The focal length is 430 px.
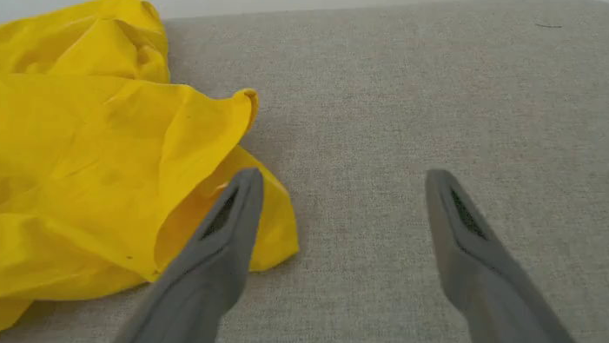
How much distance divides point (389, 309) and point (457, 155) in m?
0.10

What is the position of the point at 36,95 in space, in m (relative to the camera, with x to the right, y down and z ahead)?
(-0.148, -0.043, 0.247)

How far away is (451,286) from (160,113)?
18.8 cm

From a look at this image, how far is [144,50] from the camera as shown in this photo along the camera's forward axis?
0.27m

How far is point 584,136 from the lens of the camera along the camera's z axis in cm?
23.5

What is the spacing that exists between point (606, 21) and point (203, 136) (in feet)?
1.15

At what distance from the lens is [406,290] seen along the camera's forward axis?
184 mm

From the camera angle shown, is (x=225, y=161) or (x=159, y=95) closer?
(x=225, y=161)

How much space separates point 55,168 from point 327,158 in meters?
0.14

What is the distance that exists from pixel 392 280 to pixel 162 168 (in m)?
0.12

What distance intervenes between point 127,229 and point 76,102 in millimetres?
86

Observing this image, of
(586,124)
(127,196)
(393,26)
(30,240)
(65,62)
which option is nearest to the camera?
(30,240)

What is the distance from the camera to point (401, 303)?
0.18 meters

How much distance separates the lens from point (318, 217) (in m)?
0.21

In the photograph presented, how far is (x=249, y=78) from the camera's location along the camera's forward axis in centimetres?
30.3

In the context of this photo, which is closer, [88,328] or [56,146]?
[88,328]

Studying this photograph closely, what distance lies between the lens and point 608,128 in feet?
0.79

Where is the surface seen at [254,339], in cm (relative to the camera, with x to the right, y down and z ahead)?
(-2.0, 6.6, 17.9)

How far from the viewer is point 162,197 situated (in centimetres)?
20.2

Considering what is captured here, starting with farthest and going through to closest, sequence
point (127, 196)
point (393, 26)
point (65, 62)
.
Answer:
point (393, 26) → point (65, 62) → point (127, 196)

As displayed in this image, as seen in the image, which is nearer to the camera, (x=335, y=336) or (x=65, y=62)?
(x=335, y=336)

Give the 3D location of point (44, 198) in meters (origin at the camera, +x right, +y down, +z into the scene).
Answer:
(-0.127, 0.013, 0.224)

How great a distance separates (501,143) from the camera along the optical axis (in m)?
0.24
